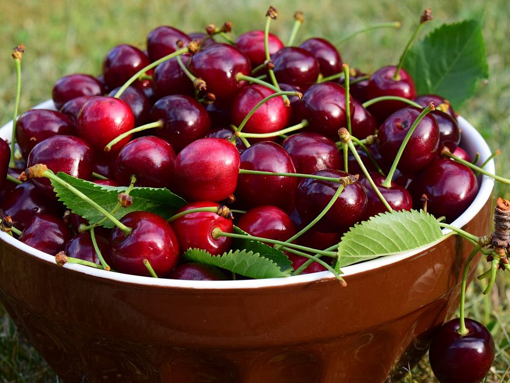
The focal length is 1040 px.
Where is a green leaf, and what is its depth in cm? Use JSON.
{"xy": [111, 199], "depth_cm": 35.9}
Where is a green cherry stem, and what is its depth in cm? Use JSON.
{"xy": [18, 83], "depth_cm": 40.9}
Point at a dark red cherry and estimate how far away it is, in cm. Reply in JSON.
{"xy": [323, 195], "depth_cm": 34.6}
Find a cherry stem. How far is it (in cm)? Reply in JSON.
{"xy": [252, 238], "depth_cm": 34.1}
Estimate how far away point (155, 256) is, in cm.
33.8
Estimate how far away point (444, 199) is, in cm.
37.2
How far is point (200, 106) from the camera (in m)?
0.40
